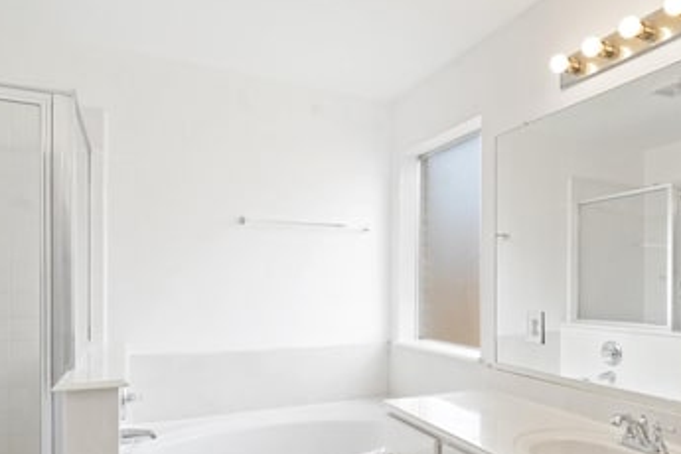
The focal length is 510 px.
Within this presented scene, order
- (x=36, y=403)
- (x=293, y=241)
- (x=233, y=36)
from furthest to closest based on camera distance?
1. (x=293, y=241)
2. (x=233, y=36)
3. (x=36, y=403)

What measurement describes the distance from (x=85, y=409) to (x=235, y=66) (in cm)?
190

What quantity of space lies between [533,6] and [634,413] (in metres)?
1.62

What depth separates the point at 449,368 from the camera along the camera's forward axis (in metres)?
2.49

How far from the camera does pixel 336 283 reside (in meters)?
3.12

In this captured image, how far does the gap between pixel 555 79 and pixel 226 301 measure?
1991 mm

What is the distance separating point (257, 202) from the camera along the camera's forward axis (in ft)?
9.84

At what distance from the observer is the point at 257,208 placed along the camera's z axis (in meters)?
3.00

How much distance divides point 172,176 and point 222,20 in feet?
2.74

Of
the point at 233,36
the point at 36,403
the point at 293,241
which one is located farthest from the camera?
the point at 293,241

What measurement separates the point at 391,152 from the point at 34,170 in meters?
1.86

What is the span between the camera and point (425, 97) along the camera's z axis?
9.59ft

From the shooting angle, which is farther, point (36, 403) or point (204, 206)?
point (204, 206)

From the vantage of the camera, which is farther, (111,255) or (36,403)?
(111,255)

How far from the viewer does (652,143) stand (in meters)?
1.53

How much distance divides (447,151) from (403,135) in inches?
11.6

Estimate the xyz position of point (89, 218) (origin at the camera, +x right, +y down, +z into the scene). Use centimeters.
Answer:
(-117, -1, 269)

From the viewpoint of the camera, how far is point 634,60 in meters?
1.60

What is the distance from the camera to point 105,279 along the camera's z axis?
106 inches

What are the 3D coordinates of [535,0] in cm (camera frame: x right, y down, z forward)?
(80, -89, 207)

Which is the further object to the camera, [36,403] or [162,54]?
[162,54]

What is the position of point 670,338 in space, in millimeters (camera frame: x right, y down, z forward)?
(1025, 344, 1405)

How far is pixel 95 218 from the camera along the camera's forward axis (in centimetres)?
270
